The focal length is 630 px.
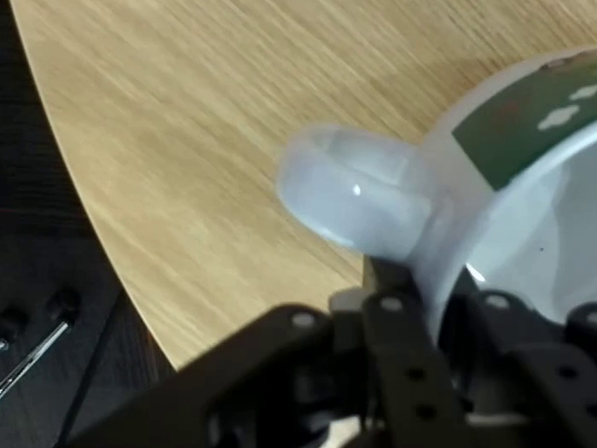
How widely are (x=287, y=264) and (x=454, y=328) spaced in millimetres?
119

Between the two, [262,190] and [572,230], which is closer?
[572,230]

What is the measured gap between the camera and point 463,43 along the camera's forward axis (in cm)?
20.1

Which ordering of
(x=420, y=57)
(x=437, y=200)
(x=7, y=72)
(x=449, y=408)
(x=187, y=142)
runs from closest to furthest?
(x=449, y=408) → (x=437, y=200) → (x=420, y=57) → (x=187, y=142) → (x=7, y=72)

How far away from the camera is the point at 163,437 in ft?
0.294

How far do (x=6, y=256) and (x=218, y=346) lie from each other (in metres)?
1.266

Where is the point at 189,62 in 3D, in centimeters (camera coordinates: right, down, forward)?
(-3.8, -5.7, 21.9)

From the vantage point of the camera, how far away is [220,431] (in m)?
0.095

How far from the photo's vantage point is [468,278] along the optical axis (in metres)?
0.143

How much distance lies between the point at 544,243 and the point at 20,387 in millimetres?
1435

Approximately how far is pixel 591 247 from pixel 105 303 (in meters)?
1.153

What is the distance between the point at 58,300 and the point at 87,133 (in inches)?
42.72

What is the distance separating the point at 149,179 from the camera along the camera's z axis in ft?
0.802

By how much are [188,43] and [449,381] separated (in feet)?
0.524

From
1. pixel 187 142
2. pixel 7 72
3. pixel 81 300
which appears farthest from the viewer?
pixel 81 300

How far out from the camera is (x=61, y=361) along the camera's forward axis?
1347mm

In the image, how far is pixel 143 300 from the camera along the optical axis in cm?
27.3

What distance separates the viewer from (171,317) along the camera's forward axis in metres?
0.275

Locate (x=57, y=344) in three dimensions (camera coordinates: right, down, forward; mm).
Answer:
(-509, 253, 1322)

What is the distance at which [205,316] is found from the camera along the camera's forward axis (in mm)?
272

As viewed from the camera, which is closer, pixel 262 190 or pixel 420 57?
pixel 420 57

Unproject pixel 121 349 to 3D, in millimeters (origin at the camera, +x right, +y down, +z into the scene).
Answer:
(-365, 258, 1293)
